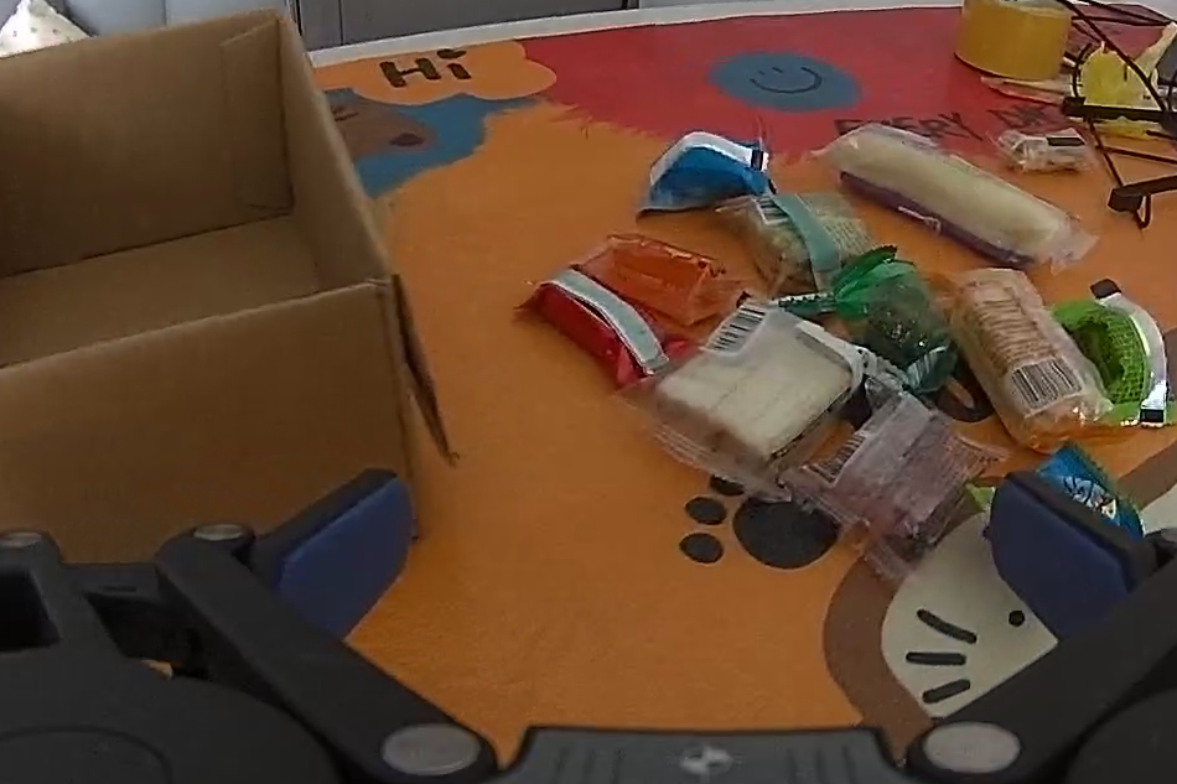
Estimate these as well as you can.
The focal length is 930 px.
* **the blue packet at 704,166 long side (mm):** 55
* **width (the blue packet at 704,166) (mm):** 34
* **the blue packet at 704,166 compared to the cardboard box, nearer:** cardboard box
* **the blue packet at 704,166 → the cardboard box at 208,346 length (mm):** 261
